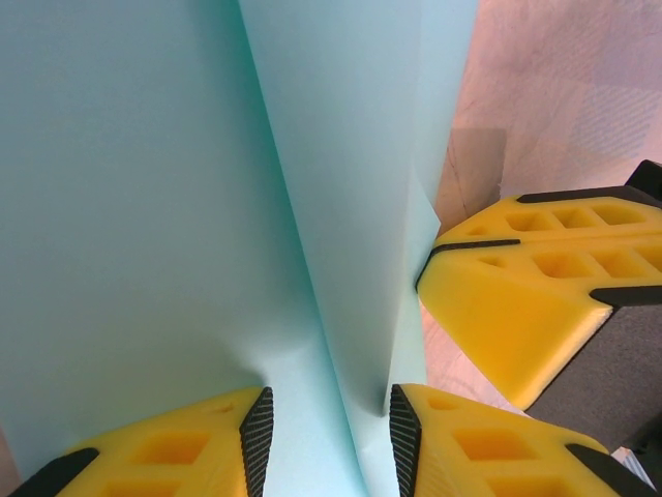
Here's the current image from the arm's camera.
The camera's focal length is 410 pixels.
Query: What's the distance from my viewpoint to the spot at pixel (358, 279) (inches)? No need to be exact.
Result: 4
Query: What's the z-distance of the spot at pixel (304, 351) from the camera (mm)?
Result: 96
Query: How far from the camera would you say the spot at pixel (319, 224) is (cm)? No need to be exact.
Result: 8
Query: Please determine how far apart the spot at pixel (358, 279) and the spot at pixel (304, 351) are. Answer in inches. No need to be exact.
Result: 1
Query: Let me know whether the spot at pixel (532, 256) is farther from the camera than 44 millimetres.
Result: Yes
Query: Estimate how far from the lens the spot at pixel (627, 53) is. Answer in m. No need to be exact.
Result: 0.16
